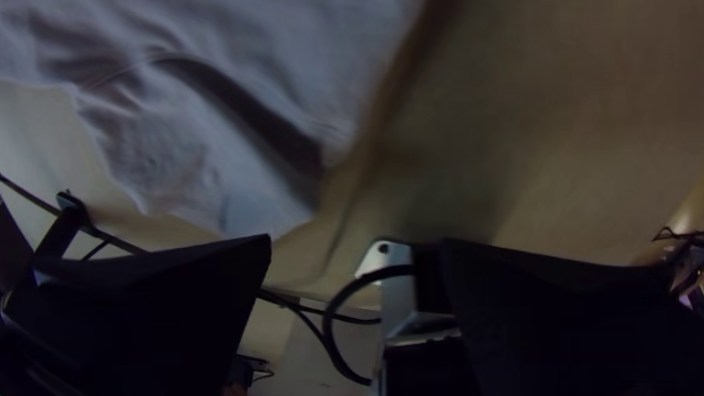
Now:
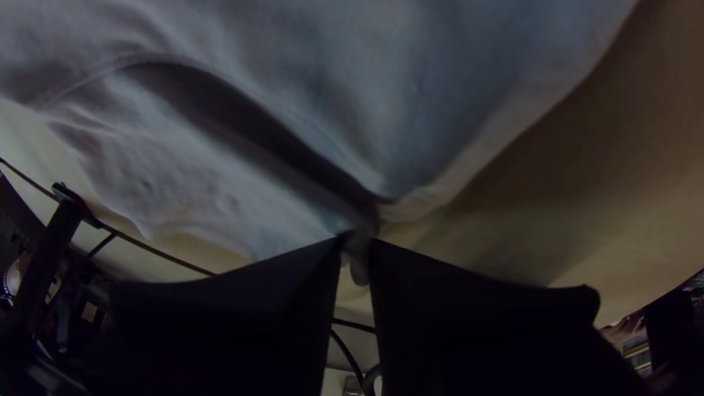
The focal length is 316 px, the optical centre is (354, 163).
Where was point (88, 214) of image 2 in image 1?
[87, 222]
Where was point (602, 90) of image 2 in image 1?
[449, 45]
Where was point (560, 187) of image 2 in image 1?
[449, 127]
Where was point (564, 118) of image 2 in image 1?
[427, 69]
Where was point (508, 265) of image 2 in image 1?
[440, 219]
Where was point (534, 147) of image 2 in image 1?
[413, 95]
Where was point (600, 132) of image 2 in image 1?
[461, 76]
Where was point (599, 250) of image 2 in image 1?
[521, 197]
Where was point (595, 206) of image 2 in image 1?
[491, 145]
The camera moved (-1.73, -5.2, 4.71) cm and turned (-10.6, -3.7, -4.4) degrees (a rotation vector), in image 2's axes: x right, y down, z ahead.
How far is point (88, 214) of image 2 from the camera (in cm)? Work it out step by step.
Match in image 1: (87, 222)
Lens distortion: too large to triangulate
Depth by eye ≈ 20.5 cm
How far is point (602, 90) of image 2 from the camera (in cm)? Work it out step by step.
Match in image 1: (449, 45)
Lens distortion: too large to triangulate
Depth by eye ≈ 7.0 cm
